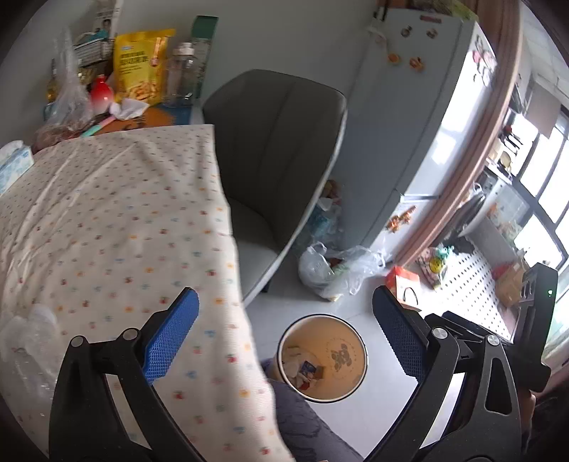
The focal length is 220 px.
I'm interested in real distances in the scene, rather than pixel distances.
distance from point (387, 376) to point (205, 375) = 1056 millimetres
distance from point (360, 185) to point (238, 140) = 643 millimetres
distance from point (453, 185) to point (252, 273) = 1100 millimetres
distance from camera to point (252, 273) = 563 millimetres
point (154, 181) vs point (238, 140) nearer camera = Point (154, 181)
